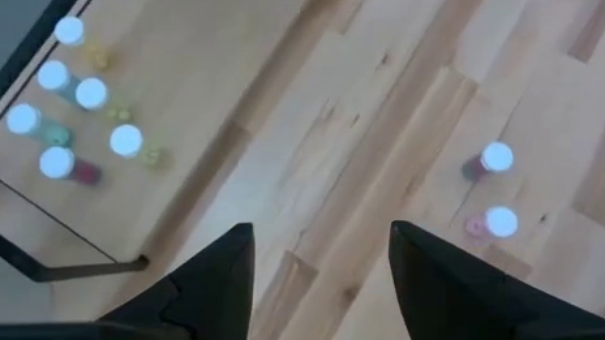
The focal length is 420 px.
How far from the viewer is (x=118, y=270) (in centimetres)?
35.3

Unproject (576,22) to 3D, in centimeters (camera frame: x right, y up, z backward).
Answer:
(30.6, 16.5, -48.0)

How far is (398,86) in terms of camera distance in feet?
1.53

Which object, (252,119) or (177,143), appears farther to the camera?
(252,119)

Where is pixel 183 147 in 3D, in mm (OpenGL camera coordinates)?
(-116, 22, -405)

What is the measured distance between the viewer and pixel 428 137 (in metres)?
0.46

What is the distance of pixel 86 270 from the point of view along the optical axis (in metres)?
0.29

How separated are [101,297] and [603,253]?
50.8 cm

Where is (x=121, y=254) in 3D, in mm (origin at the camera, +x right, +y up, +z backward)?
(-168, -78, -383)

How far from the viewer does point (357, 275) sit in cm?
42.7

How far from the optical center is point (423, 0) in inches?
19.11

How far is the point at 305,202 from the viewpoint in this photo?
0.44 metres

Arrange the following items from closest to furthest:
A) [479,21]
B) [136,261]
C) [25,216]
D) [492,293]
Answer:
1. [492,293]
2. [136,261]
3. [25,216]
4. [479,21]

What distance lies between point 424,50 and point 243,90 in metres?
0.21

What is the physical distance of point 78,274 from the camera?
28.6 cm

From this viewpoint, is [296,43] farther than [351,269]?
Yes

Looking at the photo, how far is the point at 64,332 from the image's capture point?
0.113 ft

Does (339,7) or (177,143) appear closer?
(177,143)

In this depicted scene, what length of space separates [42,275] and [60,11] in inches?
27.70

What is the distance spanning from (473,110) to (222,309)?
445 millimetres

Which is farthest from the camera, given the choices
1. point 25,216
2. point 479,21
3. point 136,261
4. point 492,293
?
point 479,21

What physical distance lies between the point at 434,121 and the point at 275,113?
17.1 cm

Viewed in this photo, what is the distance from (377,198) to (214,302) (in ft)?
1.27
